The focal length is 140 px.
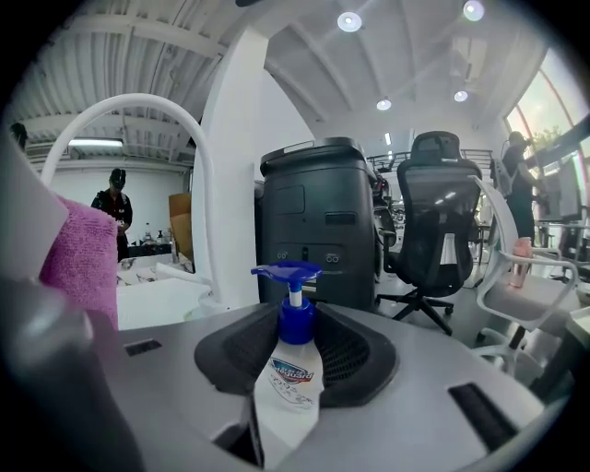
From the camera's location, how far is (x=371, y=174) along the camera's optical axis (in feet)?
1.879

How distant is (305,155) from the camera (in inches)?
21.06

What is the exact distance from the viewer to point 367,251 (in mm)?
532

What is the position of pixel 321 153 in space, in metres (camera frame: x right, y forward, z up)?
(0.105, 0.515, 0.335)

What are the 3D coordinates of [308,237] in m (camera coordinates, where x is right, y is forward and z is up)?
(0.054, 0.581, -0.007)

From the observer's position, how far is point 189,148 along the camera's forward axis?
2225 mm

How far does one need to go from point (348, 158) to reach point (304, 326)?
608 mm

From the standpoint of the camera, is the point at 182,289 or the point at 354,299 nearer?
the point at 182,289

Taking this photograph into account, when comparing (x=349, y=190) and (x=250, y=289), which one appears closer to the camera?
(x=349, y=190)

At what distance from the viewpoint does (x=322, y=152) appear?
0.511m

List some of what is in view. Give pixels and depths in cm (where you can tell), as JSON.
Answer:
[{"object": "office chair", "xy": [433, 221]}, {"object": "black cabinet", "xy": [318, 221], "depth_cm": 56.0}, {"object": "bottle", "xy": [290, 369]}, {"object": "purple cloth", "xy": [81, 253]}]

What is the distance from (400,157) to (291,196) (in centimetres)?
630.7

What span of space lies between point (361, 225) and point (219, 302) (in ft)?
1.726

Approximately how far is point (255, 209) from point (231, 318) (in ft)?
2.273

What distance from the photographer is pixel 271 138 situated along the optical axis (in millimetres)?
1820

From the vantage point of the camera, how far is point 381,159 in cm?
473.8

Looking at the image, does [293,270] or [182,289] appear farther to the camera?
[182,289]

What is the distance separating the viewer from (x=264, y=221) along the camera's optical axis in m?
0.690
